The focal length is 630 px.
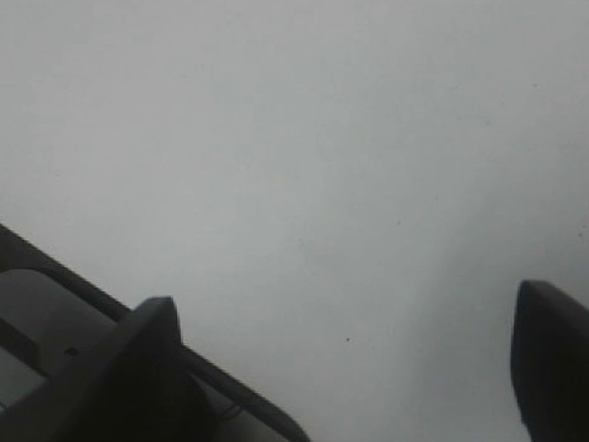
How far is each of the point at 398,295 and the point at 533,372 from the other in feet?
0.616

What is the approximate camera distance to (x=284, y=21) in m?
0.304

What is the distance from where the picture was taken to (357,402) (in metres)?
0.298

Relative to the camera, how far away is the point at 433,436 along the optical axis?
29.1cm

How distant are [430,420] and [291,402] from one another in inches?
2.53

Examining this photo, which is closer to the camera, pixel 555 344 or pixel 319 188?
pixel 555 344

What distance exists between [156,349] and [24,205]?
0.243 m

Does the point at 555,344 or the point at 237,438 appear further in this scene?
the point at 237,438

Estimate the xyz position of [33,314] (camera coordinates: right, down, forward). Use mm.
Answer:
(-131, 46, 332)

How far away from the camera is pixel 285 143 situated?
304 millimetres

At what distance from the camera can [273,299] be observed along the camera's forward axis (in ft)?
1.008

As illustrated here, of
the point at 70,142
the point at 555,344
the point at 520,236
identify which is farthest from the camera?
the point at 70,142

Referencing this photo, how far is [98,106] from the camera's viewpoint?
1.066ft

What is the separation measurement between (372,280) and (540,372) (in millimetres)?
193

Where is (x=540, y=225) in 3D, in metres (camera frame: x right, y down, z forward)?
(0.113, 0.002, 0.283)

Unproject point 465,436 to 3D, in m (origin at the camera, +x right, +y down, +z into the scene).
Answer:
(0.077, 0.096, 0.288)

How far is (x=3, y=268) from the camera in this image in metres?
0.337

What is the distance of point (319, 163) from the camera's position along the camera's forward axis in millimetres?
301

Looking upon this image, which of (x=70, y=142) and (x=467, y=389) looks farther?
(x=70, y=142)

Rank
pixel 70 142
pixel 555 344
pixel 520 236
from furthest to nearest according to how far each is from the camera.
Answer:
pixel 70 142, pixel 520 236, pixel 555 344

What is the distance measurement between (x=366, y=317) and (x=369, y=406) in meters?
0.040

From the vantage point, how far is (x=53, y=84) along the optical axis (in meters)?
0.330

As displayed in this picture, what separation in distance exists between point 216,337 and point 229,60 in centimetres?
13.6
